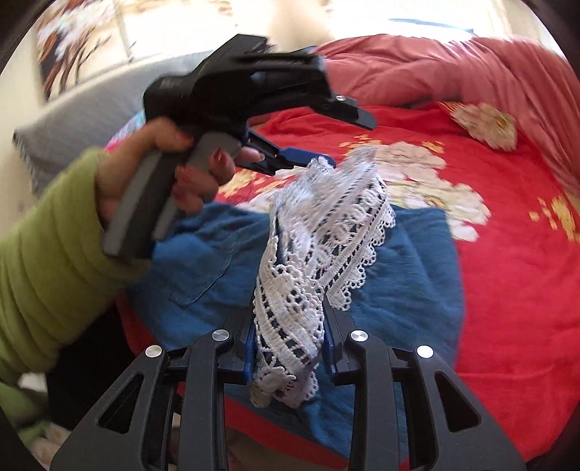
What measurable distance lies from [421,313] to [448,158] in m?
0.324

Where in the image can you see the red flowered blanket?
(508,232)

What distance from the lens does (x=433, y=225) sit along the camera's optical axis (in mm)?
181

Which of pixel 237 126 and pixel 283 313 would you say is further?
pixel 237 126

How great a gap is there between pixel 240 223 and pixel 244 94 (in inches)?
6.45

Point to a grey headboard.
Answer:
(73, 120)

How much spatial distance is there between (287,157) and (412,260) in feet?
0.502

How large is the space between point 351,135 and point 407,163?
0.205 metres

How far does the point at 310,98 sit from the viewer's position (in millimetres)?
122

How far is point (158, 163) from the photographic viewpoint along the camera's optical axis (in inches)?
4.92

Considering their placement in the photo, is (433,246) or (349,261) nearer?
(349,261)

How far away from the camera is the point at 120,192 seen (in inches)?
4.85

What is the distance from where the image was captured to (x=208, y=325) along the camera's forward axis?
0.575 feet

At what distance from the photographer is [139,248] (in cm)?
12.0

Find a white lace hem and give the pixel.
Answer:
[319,246]

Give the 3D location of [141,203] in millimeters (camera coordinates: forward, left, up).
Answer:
(120, 94, 23)

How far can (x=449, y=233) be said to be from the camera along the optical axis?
173 mm

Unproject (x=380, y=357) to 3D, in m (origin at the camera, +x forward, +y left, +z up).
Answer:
(0.063, -0.031, -0.040)

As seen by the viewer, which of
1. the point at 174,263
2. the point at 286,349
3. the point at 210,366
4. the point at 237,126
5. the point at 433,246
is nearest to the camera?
the point at 210,366

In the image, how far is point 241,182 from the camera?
41.8 centimetres
